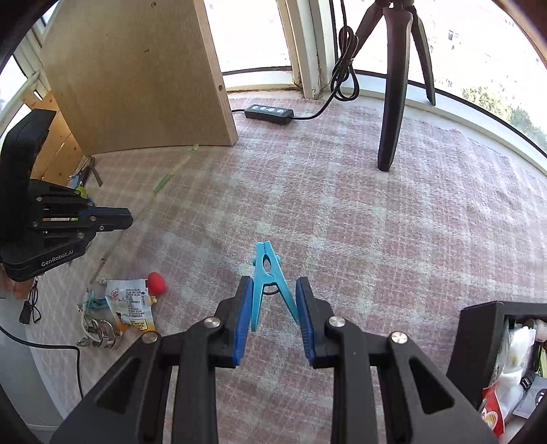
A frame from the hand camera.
Operator: please estimate depth for the red-capped toy located at (156, 282)
Measure in m.
Robot: 0.167 meters
Operator: Estimate how far from the lens the power strip located at (270, 112) is. Measure in m.
Robot: 0.230 meters
Operator: What's the range from the camera to the sachet located at (132, 304) (m)?
Robot: 0.150 meters
Operator: Is the camera closer to the chopsticks located at (168, 178) than to the tripod leg located at (393, 102)?
Robot: no
Operator: Distance from the tripod leg located at (393, 102) to the sachet located at (132, 304) (m)?
Robot: 0.288 meters
